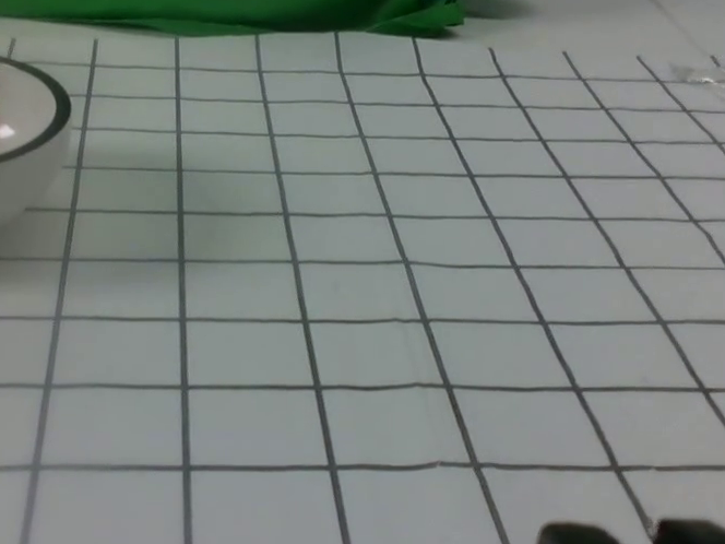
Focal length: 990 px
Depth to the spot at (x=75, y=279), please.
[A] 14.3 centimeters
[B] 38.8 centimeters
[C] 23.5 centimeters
[B] 38.8 centimeters
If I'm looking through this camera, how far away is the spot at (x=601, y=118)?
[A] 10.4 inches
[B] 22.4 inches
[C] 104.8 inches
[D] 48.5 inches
[B] 22.4 inches
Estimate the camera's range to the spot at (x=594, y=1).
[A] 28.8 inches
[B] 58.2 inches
[A] 28.8 inches
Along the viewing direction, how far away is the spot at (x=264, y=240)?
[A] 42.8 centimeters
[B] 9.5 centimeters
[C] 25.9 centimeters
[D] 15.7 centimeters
[A] 42.8 centimeters
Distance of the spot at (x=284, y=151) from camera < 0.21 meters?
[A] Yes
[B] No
[B] No
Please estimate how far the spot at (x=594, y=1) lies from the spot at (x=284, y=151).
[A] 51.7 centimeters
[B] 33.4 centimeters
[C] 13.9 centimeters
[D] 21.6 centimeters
[B] 33.4 centimeters
